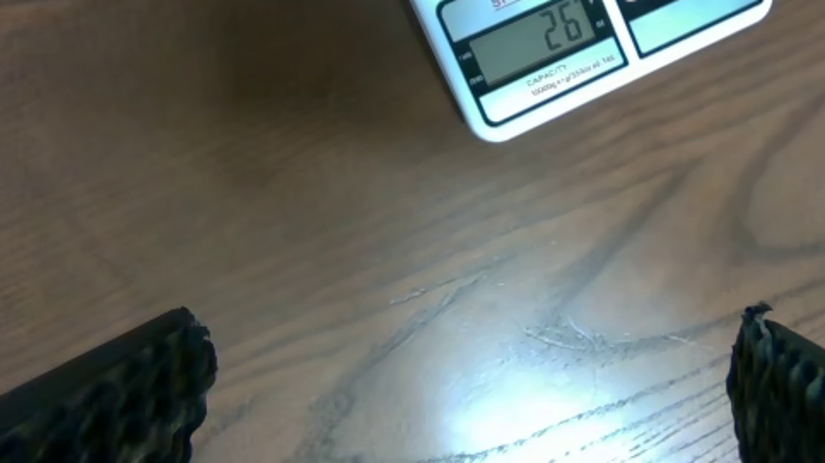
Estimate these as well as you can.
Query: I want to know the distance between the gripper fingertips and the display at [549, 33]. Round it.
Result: ~0.16 m.
